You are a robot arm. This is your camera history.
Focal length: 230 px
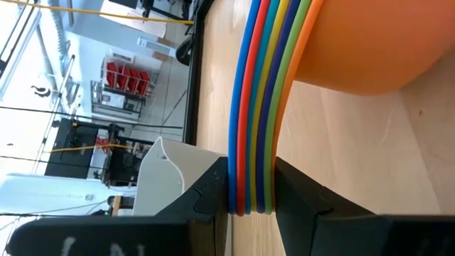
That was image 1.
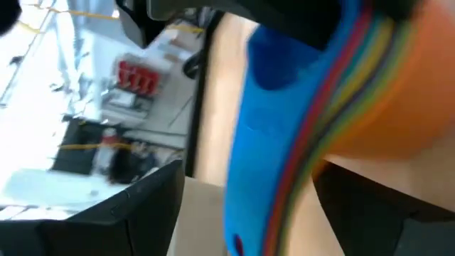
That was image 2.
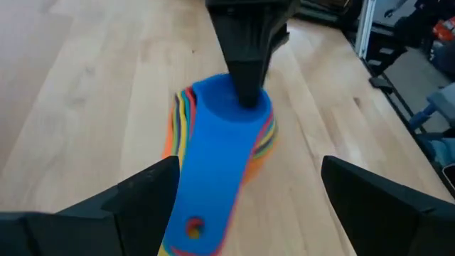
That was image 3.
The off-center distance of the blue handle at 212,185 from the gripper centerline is 18mm to the left.
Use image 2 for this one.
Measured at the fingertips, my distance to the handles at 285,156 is 28mm.
